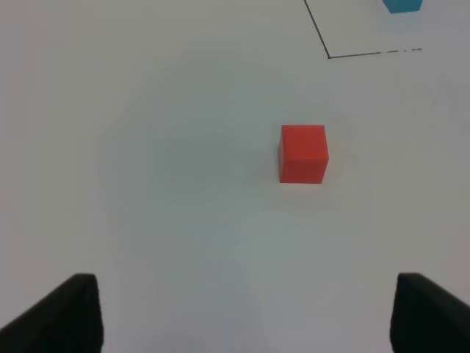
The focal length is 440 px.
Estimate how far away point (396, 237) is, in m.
0.395
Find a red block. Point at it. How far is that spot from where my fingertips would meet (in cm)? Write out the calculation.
Where the fingertips would meet: at (251, 287), depth ≈ 12.4 cm
Red block: at (302, 152), depth ≈ 38.4 cm
Forward = object depth - fingertip depth = 38.4 - 12.4 = 26.0 cm
Right of the fingertips ≈ 5.2 cm
Down from the fingertips ≈ -5.3 cm
Straight-line distance = sqrt(forward^2 + right^2 + down^2) = sqrt(26.0^2 + 5.2^2 + (-5.3)^2) = 27.0 cm
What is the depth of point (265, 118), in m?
0.472
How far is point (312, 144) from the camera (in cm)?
38.9
